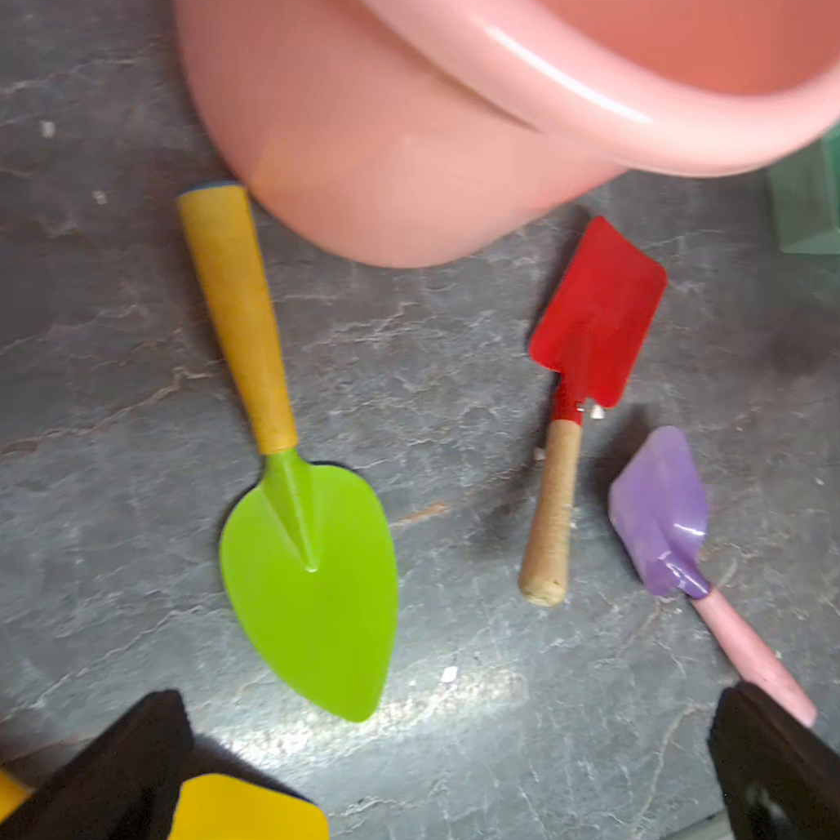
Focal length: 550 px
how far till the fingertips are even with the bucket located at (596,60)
5 centimeters
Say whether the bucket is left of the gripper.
no
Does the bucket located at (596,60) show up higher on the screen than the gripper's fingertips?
yes
